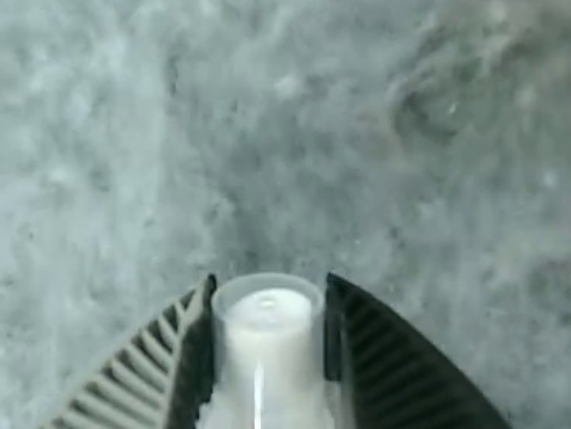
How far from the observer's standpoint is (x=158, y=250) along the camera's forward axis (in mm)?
140

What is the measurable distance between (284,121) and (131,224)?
1.44 inches

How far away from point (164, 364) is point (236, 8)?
6.5cm

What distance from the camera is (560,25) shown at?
130 mm

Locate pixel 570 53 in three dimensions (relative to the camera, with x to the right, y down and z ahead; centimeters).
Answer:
(5.4, -3.1, 13.1)

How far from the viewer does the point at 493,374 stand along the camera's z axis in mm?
145

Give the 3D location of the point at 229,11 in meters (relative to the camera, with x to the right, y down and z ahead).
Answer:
(-0.010, -0.037, 0.130)

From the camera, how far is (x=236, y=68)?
0.433ft

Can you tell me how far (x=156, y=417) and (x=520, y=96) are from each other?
88mm

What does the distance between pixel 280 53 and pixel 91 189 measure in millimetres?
45

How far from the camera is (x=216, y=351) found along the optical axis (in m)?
0.127

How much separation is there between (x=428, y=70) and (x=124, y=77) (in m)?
0.057

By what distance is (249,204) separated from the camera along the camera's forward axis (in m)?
0.138

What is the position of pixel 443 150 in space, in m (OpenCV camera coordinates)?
(0.031, -0.012, 0.135)

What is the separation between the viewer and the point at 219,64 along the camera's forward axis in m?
0.132

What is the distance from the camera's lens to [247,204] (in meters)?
0.138

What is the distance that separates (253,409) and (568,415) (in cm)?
7.0

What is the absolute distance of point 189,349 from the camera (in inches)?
4.63
